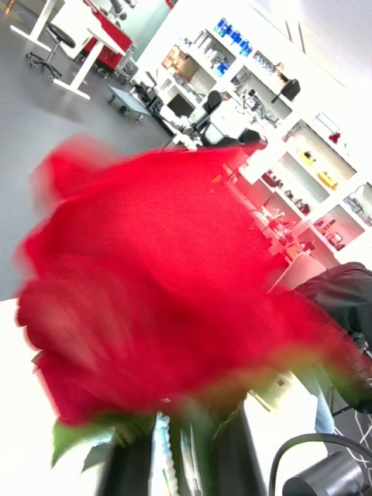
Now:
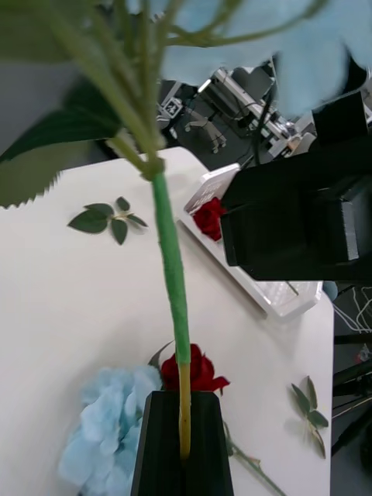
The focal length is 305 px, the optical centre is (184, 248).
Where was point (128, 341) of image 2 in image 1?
out of view
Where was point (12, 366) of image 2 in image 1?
out of view
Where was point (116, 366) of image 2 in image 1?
out of view
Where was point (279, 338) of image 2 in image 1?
out of view
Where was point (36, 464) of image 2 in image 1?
out of view
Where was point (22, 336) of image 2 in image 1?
out of view
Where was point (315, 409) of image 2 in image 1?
out of view
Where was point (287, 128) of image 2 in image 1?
[286, 235]
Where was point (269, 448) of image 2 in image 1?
out of view
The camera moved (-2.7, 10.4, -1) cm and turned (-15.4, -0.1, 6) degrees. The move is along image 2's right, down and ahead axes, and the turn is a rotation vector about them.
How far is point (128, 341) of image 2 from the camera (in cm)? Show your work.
In image 1: out of view, so can't triangulate
Depth by eye ≈ 43.8 cm
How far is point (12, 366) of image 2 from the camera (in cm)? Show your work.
In image 1: out of view, so can't triangulate
Depth by eye ≈ 32.9 cm
